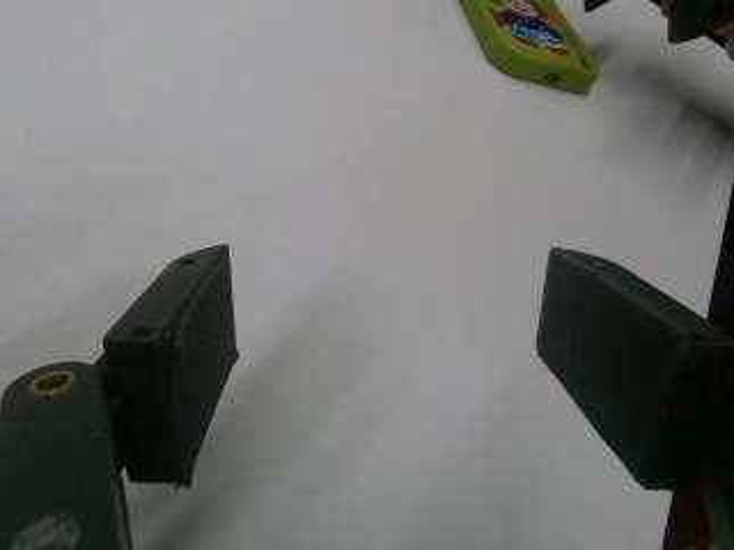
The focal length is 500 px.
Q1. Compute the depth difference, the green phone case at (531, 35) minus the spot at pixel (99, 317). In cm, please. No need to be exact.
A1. 18 cm

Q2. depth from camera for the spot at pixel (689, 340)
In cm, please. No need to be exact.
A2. 7 cm

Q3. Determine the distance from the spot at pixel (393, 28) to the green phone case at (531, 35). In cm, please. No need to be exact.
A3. 9 cm

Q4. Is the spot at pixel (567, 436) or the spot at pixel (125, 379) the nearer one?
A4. the spot at pixel (125, 379)

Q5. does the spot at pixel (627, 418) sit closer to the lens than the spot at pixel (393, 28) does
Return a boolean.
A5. true

